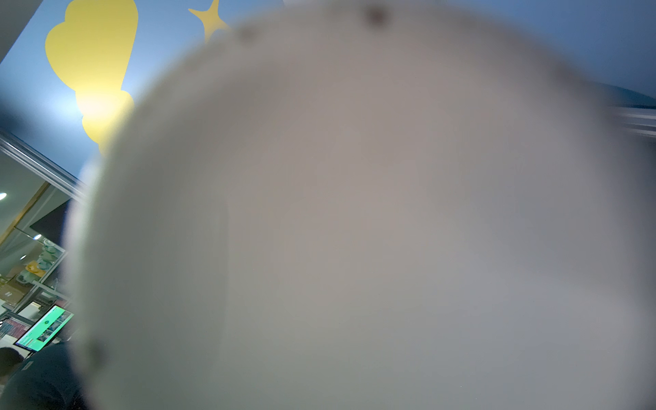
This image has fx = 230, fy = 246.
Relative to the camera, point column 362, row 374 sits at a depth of 6 cm.
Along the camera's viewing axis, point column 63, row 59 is 55 cm out.
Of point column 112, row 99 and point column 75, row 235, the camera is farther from point column 112, row 99.
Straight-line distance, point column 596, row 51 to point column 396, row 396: 59 cm.
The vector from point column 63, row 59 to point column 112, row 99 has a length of 12 cm.
